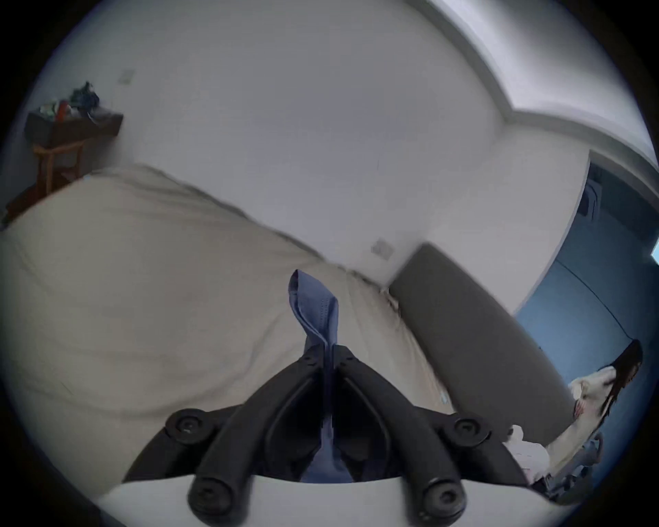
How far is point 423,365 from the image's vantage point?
868 mm

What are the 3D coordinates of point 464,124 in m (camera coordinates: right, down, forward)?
(0.960, -0.997, 0.930)

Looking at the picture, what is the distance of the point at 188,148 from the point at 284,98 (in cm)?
58.1

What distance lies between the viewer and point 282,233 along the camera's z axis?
1.148m

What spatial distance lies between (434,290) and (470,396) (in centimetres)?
68.3

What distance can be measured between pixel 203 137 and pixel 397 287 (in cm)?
160.1

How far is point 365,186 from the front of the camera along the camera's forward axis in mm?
1089

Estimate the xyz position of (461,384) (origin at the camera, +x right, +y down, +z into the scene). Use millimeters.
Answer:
(653, 595, 700)

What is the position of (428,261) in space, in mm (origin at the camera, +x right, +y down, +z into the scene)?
(693, -18, 1258)

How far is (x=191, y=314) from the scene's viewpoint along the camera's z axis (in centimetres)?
40.5

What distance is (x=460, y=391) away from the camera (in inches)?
26.76

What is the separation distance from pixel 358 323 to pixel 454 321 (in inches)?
22.23

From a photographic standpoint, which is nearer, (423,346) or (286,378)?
(286,378)

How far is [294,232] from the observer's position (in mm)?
1160

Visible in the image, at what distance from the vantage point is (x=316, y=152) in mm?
940

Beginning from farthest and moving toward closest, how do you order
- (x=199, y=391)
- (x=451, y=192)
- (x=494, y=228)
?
(x=451, y=192), (x=494, y=228), (x=199, y=391)

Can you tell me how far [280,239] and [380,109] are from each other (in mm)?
962

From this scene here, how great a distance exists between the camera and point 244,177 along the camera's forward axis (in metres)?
0.932

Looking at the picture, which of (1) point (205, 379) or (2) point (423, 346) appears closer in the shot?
(1) point (205, 379)

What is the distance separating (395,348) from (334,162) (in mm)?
1033

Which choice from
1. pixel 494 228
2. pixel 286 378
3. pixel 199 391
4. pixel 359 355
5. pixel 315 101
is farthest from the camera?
pixel 494 228

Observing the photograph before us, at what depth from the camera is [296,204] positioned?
3.527 ft

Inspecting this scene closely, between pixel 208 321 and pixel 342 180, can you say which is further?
pixel 342 180
